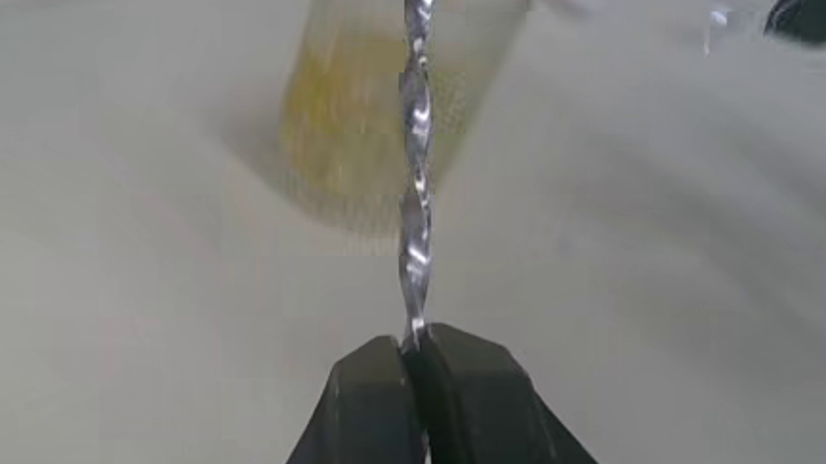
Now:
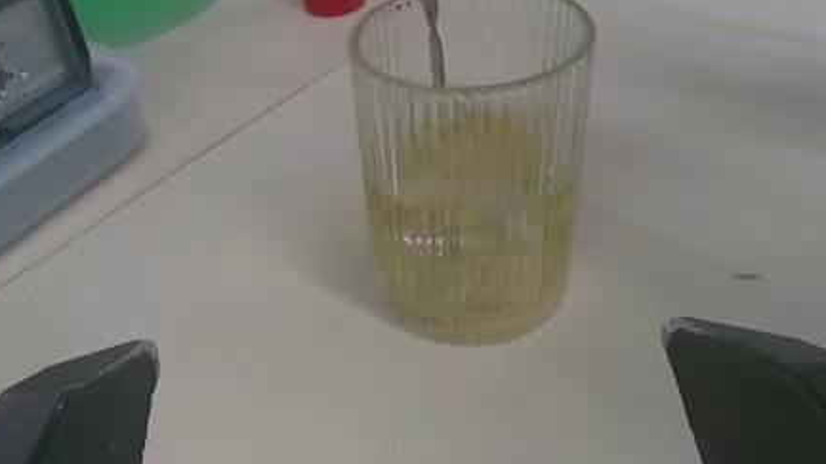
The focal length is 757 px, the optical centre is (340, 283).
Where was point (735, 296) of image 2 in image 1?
[547, 257]
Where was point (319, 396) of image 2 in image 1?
[197, 230]
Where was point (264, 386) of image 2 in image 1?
[146, 207]
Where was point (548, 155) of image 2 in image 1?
[462, 84]
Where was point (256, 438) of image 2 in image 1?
[133, 246]
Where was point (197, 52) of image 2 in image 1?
out of view
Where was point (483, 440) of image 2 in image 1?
[333, 303]
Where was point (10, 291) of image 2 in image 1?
out of view
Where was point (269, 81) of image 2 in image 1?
out of view
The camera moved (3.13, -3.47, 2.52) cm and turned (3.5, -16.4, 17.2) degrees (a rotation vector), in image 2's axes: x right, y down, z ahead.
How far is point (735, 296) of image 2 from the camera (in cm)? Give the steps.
In image 1: (547, 257)
Lens distortion: small
Corrected for the turn = (547, 257) rotated by (-3.5, 16.4, -17.2) degrees = (790, 200)
Shift in y = 200 − 296 = -96 px
Pixels from centre = 200 − 283 = -83 px
Depth = (focal length × move down − pixels from centre × move ahead) / shift = (757 × (-3.47) − (-83) × 2.52) / (-96) = (-2626.79 − (-209.16)) / (-96) = -2417.63 / (-96) = 25.2 cm
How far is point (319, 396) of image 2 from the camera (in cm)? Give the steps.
In image 1: (197, 230)
Lens distortion: small
Corrected for the turn = (197, 230) rotated by (-3.5, 16.4, -17.2) degrees = (410, 288)
Shift in y = 288 − 396 = -108 px
Pixels from centre = 288 − 283 = 5 px
Depth = (focal length × move down − pixels from centre × move ahead) / shift = (757 × (-3.47) − 5 × 2.52) / (-108) = (-2626.79 − 12.6) / (-108) = -2639.39 / (-108) = 24.4 cm
